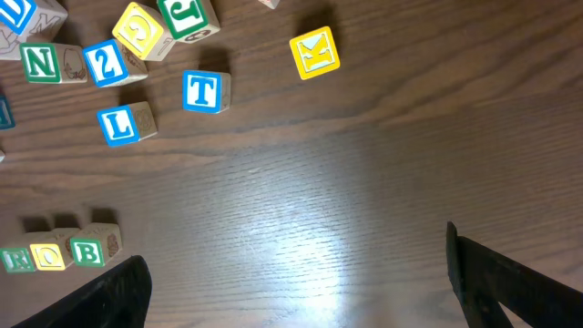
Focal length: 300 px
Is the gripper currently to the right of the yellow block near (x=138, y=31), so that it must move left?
Yes

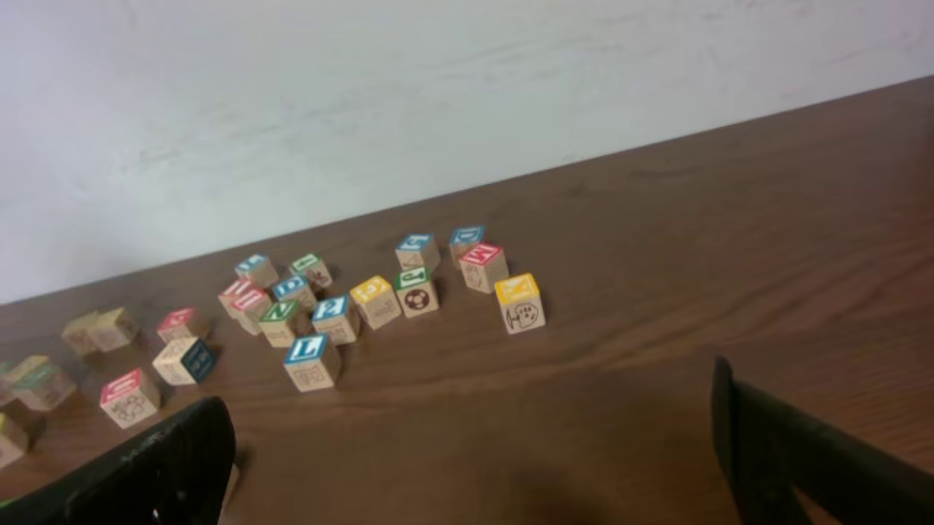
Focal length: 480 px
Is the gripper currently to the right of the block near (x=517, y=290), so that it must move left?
No

